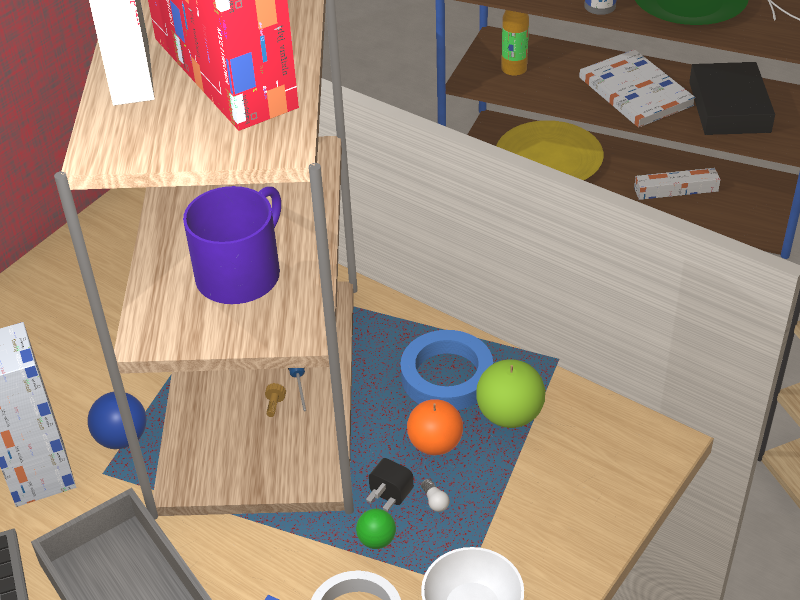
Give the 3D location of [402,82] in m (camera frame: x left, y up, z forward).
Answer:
(-0.007, 0.580, 3.507)

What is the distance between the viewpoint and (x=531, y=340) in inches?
73.32

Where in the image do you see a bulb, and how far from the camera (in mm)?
(435, 496), 1438 mm

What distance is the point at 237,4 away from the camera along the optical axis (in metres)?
1.08

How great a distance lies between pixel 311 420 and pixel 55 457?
290 millimetres

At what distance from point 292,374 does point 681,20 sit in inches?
59.65

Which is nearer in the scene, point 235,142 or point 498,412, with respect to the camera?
point 235,142

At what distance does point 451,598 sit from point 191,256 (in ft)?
1.45

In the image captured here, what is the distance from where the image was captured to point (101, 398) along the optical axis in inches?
59.19

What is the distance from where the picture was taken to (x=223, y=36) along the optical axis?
109.1cm

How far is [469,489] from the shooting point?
1471 mm

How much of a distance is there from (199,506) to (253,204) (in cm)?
34.7

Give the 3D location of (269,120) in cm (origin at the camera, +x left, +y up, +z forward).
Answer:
(11.6, 15.9, 116.8)

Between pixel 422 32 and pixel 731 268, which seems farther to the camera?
pixel 422 32

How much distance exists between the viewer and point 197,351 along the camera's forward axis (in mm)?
1292

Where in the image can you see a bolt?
(274, 397)

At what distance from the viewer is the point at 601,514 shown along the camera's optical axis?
1.44m

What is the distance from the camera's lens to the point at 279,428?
152.3cm

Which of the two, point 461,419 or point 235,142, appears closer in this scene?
point 235,142
